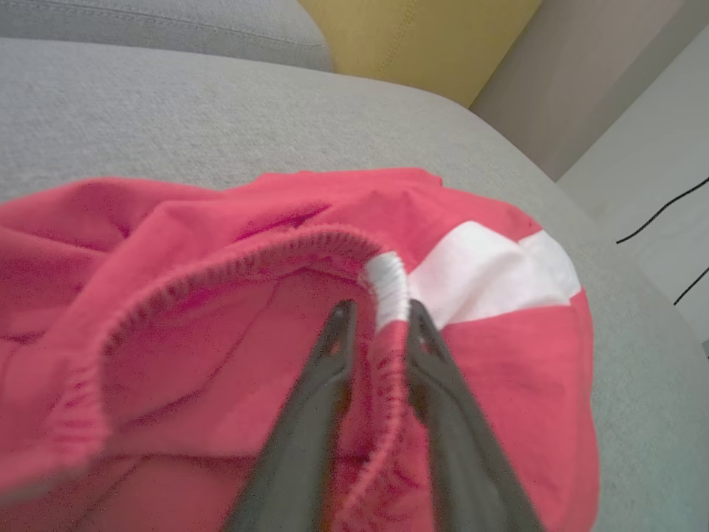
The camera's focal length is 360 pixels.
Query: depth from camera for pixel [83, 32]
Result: 0.342 meters
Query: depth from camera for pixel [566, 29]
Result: 0.608 meters
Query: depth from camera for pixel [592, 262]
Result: 0.331 meters
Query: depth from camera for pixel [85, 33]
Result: 0.342 meters
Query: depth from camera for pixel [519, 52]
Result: 0.667 meters
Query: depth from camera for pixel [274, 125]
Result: 0.242 meters
